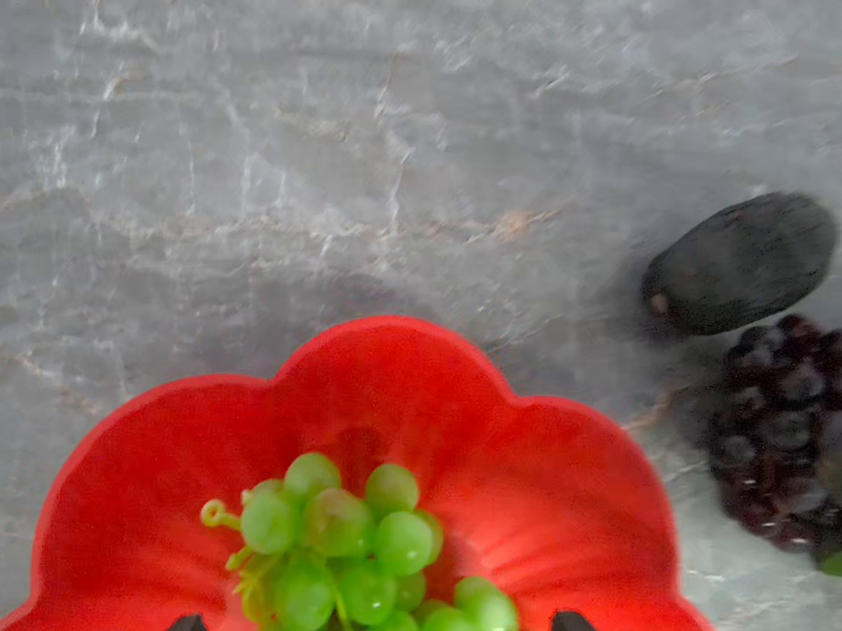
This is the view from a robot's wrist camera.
The real-world width of the blackish avocado at 750,262 is close to 5 centimeters.
Relative to the camera, the fruit bowl sits at a depth of 19 centimeters.
From the viewpoint of this photo, the blackish avocado at 750,262 is 20 centimeters away.
